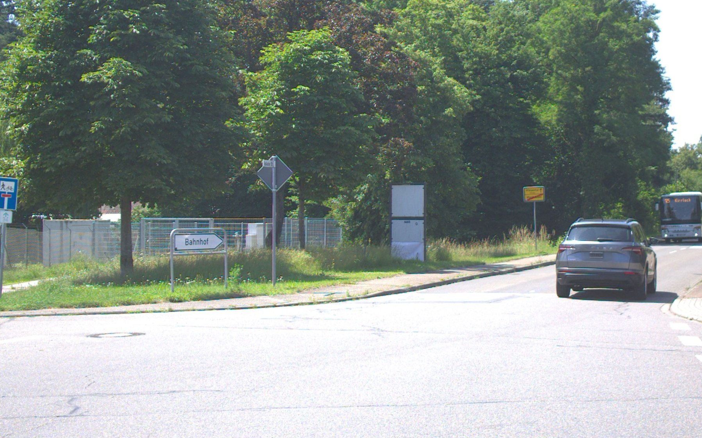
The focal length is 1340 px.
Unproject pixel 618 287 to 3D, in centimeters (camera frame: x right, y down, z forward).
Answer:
(522, 132, 2605)

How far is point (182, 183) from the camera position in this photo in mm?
33837

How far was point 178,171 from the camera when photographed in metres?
33.5

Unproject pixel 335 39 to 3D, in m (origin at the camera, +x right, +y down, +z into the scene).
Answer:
(-0.45, -5.17, 38.77)

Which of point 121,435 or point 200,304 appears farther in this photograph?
point 200,304

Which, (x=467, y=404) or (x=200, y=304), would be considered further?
(x=200, y=304)

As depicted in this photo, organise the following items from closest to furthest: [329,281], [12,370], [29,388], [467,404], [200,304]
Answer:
1. [467,404]
2. [29,388]
3. [12,370]
4. [200,304]
5. [329,281]

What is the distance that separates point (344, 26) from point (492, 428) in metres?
33.2

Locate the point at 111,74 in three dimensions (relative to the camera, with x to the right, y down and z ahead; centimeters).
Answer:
(-571, -343, 3194)

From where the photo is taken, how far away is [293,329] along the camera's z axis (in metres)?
18.2

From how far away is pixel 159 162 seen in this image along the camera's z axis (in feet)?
108

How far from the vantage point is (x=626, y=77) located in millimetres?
79359

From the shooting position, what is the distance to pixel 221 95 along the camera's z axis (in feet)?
111

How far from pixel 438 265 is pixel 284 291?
11.7 m

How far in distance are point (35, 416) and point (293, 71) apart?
29071 mm

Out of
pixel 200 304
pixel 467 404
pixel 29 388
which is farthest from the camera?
pixel 200 304

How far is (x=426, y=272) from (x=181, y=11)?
938 cm

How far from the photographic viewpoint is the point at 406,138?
1876 inches

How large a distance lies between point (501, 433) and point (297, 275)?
79.1 ft

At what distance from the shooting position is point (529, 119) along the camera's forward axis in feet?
261

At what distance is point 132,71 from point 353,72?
9109 millimetres

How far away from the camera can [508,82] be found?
79.4m

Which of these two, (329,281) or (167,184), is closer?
(329,281)
